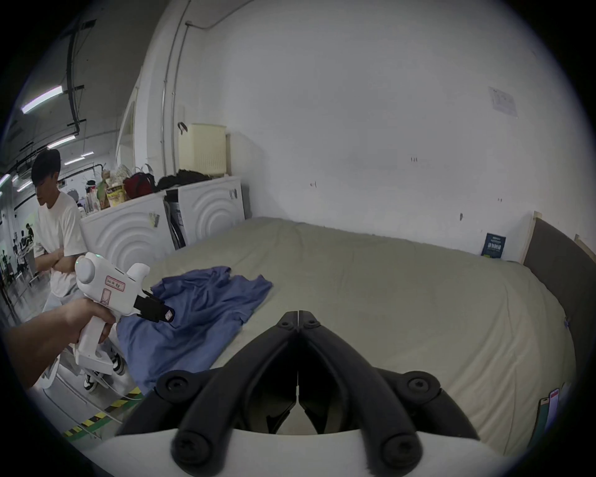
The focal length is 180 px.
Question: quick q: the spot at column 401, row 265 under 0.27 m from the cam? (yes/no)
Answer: no

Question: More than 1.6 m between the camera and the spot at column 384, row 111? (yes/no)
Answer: no

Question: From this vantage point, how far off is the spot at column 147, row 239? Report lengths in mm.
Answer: ~769 mm

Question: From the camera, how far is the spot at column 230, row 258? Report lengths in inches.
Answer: ~29.2 in

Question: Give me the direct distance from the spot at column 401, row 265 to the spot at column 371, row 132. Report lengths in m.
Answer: ~0.760 m

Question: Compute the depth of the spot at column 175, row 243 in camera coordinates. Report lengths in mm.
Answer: ~976 mm

